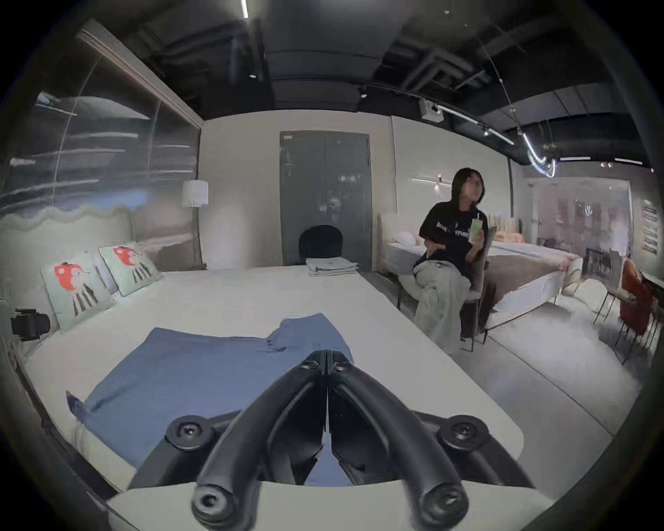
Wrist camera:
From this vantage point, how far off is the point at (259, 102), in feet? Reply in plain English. Its depth is about 7.7 ft.
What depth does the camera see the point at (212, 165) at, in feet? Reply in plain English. Close to 8.1 ft.
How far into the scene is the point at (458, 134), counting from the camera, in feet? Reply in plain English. About 9.5 ft from the camera.
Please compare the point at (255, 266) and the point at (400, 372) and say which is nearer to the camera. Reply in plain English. It's the point at (400, 372).
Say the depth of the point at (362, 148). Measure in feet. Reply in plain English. Approximately 9.1 ft.
